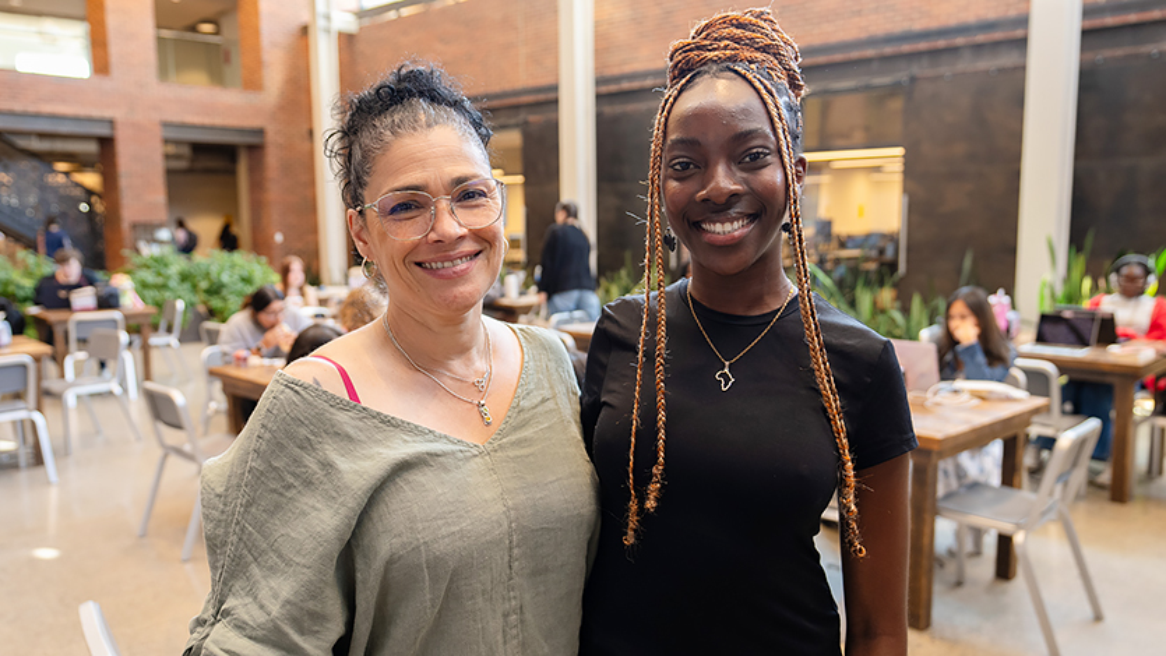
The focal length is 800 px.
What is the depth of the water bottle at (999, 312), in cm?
497.3
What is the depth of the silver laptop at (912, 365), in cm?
335.5
